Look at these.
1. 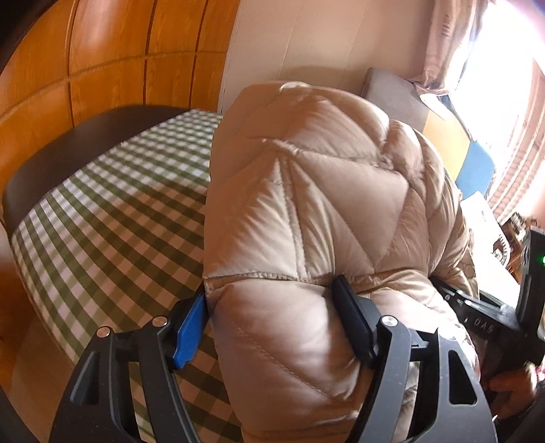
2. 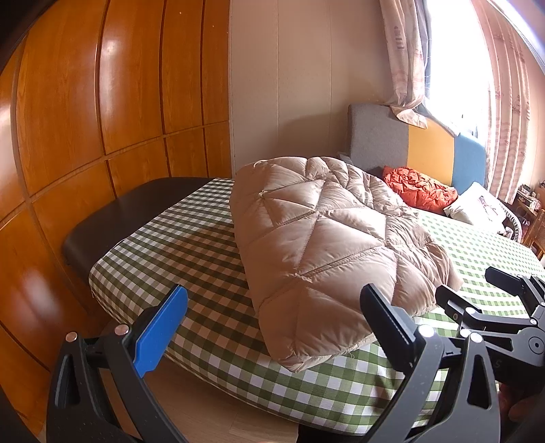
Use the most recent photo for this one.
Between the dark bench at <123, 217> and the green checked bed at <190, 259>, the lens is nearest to the green checked bed.
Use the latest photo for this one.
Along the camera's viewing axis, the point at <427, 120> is ninety centimetres out.
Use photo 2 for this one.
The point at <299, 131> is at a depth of one hundred thirty-seven centimetres.
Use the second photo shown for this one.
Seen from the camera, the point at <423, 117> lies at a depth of ninety centimetres.
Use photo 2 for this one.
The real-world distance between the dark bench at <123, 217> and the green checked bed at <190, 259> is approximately thirty-five centimetres.
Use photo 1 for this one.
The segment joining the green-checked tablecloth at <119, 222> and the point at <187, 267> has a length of ten centimetres.
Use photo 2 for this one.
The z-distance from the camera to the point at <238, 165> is one hundred sixty-three centimetres.
